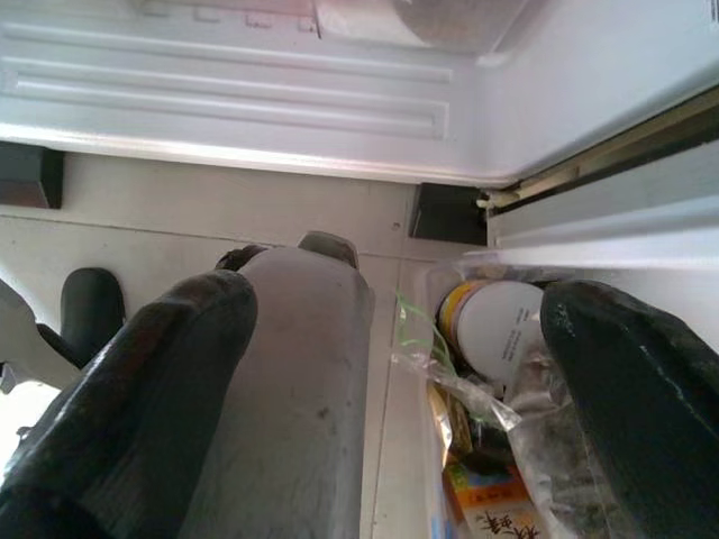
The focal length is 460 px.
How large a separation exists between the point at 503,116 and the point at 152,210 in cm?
41.8

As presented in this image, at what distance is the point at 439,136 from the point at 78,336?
1.496 ft

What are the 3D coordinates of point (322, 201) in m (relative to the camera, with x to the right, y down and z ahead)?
(-0.046, -0.076, 0.546)

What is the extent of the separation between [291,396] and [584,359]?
0.211 ft

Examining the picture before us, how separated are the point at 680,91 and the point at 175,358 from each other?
0.851 feet

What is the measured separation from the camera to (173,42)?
16.76 inches

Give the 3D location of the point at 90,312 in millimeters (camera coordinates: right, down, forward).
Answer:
(-315, 56, 522)

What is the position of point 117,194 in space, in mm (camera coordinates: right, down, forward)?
(-299, -86, 550)

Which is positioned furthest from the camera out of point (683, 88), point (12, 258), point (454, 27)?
point (12, 258)

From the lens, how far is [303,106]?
0.434m

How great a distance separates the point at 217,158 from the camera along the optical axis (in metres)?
0.461

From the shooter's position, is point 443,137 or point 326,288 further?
point 443,137

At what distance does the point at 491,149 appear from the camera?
0.441m

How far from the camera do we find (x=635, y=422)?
73 millimetres

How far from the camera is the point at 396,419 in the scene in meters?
0.575

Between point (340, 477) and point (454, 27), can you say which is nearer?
point (340, 477)

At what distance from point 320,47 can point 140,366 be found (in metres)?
0.427

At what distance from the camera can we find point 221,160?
46.9 centimetres

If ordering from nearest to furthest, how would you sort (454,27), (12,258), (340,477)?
(340,477)
(454,27)
(12,258)

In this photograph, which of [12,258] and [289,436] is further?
[12,258]

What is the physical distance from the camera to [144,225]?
1.821 ft

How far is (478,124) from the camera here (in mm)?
436

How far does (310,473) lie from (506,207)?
41.3 cm
